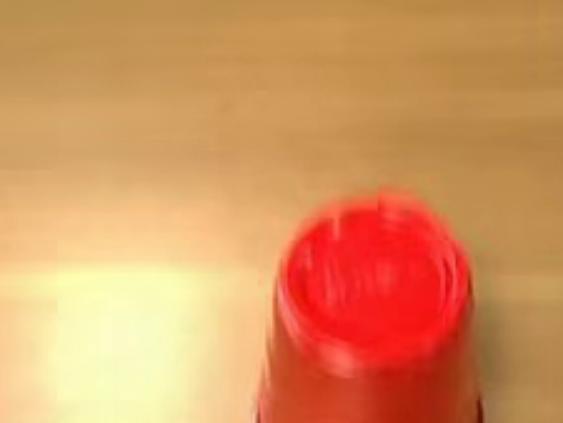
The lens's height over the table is 15.1 in.
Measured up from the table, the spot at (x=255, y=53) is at 0.0 in.
